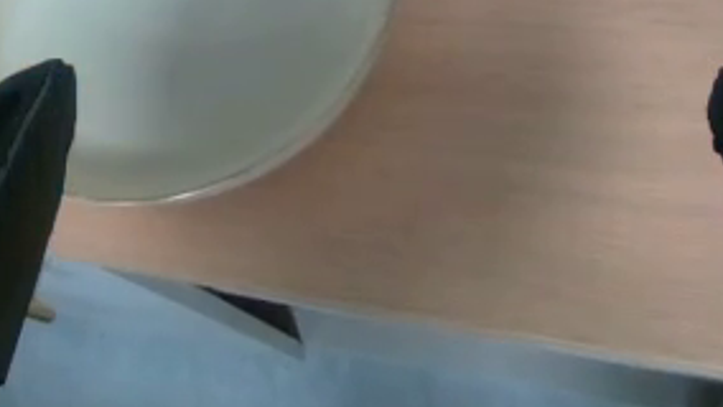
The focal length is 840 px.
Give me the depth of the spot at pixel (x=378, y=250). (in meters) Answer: 0.22 meters.
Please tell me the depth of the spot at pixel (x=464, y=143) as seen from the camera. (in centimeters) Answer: 22 centimeters.
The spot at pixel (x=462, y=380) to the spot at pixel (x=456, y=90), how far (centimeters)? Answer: 79 centimeters.
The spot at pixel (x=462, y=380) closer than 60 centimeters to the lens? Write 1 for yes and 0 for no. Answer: 0
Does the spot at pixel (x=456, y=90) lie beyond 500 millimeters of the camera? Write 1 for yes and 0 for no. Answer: 0
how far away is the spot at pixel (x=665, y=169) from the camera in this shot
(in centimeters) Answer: 21 centimeters.
